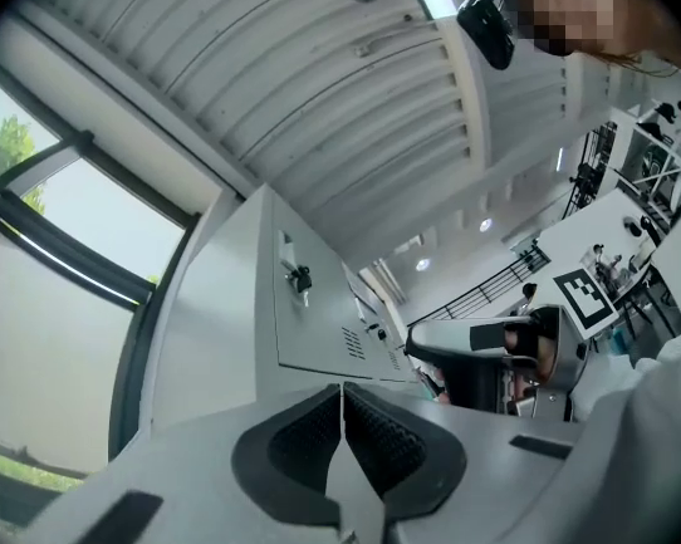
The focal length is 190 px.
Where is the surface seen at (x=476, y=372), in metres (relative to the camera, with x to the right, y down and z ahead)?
(0.127, 0.090, 0.139)

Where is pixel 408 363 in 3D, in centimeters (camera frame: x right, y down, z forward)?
(29.8, 39.1, 73.7)

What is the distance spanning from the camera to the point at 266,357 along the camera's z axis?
0.161 metres

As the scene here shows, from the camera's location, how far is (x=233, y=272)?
266mm

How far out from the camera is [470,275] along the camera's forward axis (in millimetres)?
6195

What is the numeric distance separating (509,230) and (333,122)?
780.2 cm

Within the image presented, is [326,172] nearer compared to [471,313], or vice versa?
[326,172]

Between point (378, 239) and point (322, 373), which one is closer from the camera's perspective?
point (322, 373)

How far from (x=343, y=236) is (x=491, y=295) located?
21.884ft

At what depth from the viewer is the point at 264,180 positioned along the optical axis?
1382 mm

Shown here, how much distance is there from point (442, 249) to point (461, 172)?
16.895 feet

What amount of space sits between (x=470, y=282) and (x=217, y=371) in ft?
25.207

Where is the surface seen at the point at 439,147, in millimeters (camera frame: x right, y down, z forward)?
(903, -1161, 1497)

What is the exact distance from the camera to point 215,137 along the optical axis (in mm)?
1045

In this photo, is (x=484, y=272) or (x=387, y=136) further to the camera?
(x=484, y=272)

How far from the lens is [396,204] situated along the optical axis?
6.103 ft

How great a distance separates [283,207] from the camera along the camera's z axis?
0.457 meters

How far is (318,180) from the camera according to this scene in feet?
4.951

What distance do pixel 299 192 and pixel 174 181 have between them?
93.9 cm

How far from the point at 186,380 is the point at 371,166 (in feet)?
5.784

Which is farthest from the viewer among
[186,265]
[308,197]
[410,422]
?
[308,197]

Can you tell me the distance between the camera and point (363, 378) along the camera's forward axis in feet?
0.989

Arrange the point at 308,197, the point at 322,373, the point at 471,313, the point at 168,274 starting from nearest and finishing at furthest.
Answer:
the point at 322,373, the point at 168,274, the point at 308,197, the point at 471,313
